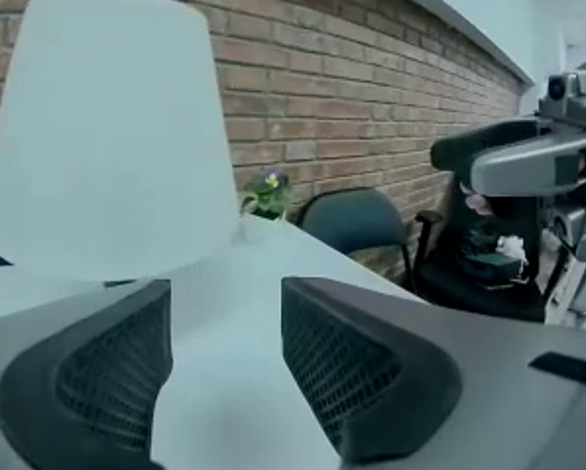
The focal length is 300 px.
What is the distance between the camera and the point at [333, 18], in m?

The range from the camera to the point at [333, 18] is 0.662 metres.

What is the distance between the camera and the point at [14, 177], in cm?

The point at [14, 177] sits 13.0 centimetres from the camera.

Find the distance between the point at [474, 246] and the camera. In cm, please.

Seen from the camera, the point at [474, 246] lies at a depth of 130.4 centimetres.

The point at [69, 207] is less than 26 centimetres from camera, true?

Yes.

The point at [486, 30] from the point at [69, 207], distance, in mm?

As the crow flies, the point at [486, 30] to the point at [69, 207] is 1674 millimetres.

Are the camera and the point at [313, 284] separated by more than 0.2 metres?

No.

